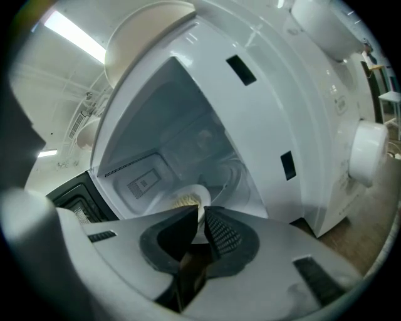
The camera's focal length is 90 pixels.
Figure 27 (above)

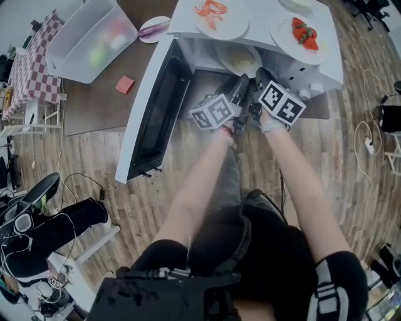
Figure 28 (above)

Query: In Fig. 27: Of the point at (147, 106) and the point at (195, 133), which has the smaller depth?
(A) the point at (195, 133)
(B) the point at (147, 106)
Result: B
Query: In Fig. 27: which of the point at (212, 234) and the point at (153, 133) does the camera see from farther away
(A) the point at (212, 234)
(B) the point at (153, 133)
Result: B
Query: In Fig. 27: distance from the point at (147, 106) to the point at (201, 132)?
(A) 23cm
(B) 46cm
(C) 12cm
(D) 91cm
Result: A
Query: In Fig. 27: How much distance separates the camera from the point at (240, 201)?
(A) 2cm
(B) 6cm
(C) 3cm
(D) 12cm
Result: D
